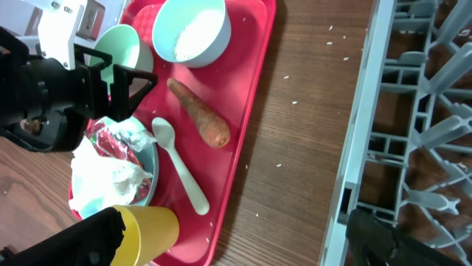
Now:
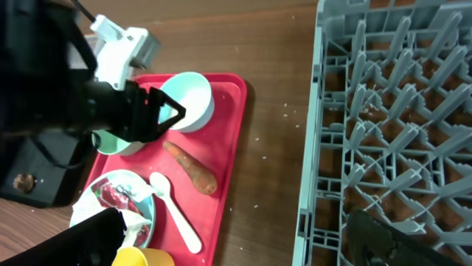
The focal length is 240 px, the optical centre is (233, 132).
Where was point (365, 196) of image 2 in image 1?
[447, 164]
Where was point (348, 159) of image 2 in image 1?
[423, 109]
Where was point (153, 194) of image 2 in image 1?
[155, 143]
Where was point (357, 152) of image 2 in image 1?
[441, 98]
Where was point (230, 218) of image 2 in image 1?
[245, 177]
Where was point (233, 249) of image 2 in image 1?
[247, 214]
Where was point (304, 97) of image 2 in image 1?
[362, 15]
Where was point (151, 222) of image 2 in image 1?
[152, 175]
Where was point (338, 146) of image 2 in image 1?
[409, 89]
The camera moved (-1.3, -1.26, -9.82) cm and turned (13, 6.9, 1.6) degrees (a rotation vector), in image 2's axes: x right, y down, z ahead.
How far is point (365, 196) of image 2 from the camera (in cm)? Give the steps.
Match in image 1: (447, 164)
Lens distortion: small
Corrected for the turn = (447, 164) rotated by (-13, -6.9, -1.6) degrees = (411, 211)
Disparity in x = 411 - 365 = 46 px
Pixels from centre = 411 - 233 = 178 px
Depth = (focal length × move right - pixels from centre × move ahead) / disparity = (240 × (-1.3) - 178 × (-9.82)) / 46 = (-312 - (-1747.96)) / 46 = 1435.96 / 46 = 31.2 cm
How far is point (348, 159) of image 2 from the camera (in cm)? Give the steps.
Match in image 1: (423, 109)
Lens distortion: small
Corrected for the turn = (423, 109) rotated by (-13, -6.9, -1.6) degrees = (380, 159)
Disparity in x = 380 - 348 = 32 px
Pixels from centre = 380 - 233 = 147 px
Depth = (focal length × move right - pixels from centre × move ahead) / disparity = (240 × (-1.3) - 147 × (-9.82)) / 32 = (-312 - (-1443.54)) / 32 = 1131.54 / 32 = 35.4 cm
